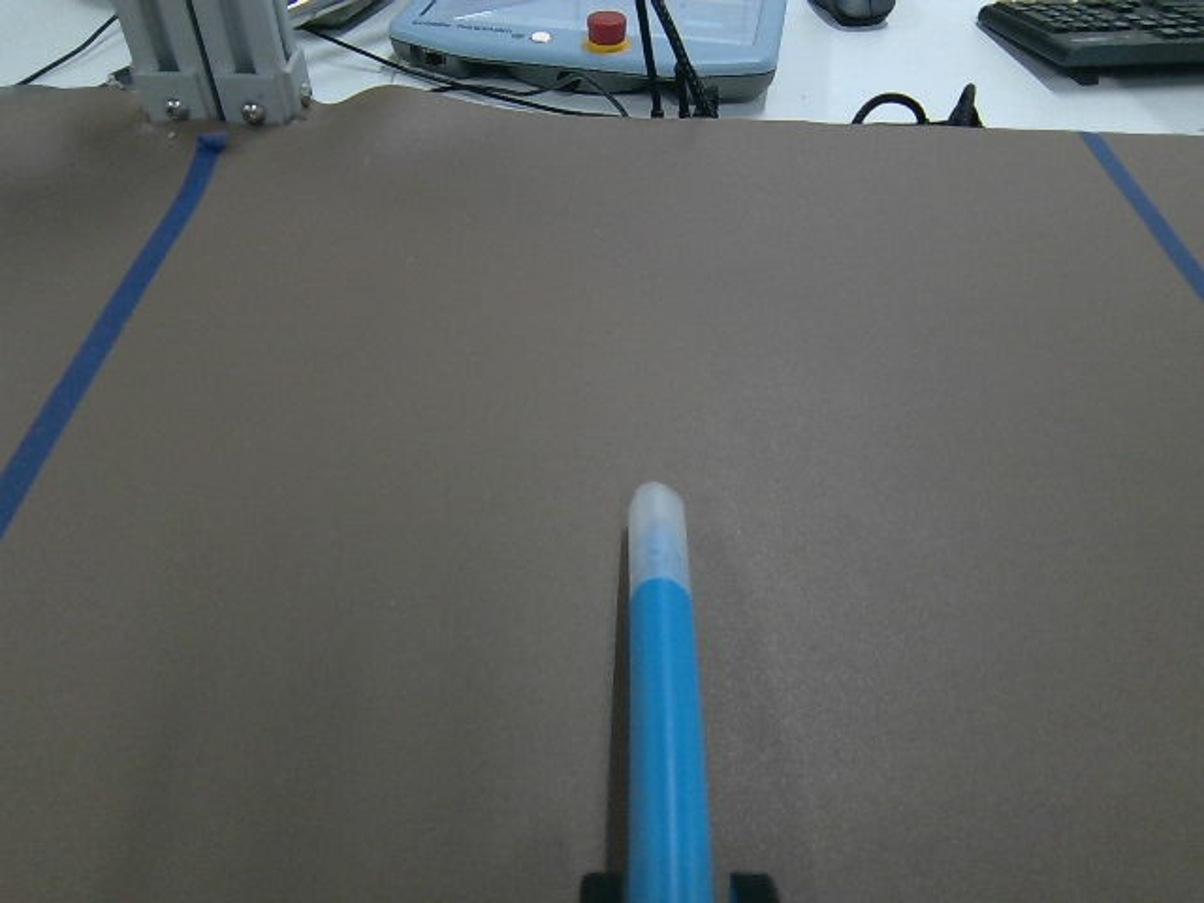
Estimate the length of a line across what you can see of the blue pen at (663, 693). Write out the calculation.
Actual size ≈ 1.4 cm
Opposite edges: (631, 693), (698, 693)
Size in the image = 698 - 631 = 67 px
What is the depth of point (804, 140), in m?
0.407
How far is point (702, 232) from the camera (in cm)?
35.0
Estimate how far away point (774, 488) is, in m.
0.257
